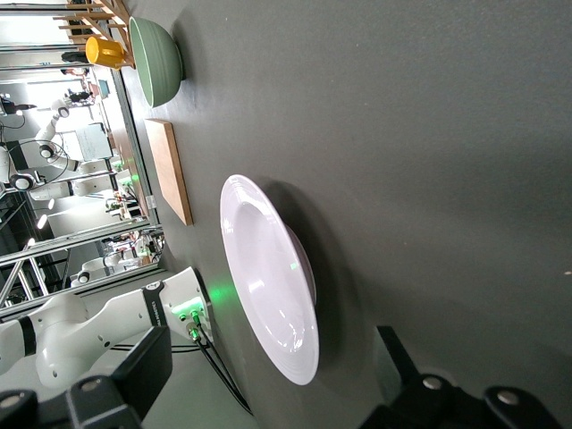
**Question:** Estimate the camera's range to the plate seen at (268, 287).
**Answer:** 15.8 in

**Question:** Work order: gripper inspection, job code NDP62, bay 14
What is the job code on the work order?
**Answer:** NDP62

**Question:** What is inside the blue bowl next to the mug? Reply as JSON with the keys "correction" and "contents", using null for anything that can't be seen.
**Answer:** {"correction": "The bowl is green, not blue", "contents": null}

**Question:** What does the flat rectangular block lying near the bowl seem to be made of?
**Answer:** Wood, by the look of it

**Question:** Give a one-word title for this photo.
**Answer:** Tableware

